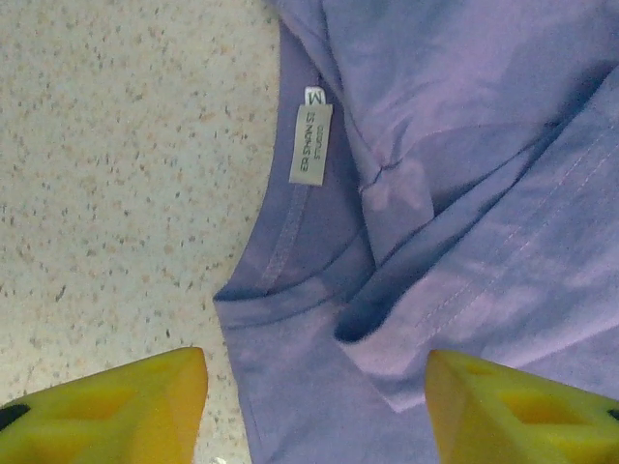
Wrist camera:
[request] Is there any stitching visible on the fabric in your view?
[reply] Yes, there are stitched seams visible on the fabric.
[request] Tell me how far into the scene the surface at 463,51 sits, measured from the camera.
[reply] 167 millimeters
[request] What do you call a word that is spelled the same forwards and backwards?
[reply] A palindrome
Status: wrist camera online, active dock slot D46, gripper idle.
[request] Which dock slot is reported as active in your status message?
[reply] The active dock slot is D46.
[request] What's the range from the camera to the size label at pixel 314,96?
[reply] 187 millimeters
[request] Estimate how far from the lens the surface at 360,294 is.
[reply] 166 millimeters
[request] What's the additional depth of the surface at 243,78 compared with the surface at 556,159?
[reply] 31 millimeters
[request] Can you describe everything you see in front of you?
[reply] A bluish-purple garment lies loosely folded on a pale speckled surface, with a brand label and a small size tag sewn inside its neckline. Two yellow gripper fingers reach in from the bottom corners of the view.
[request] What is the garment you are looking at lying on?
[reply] A pale speckled surface
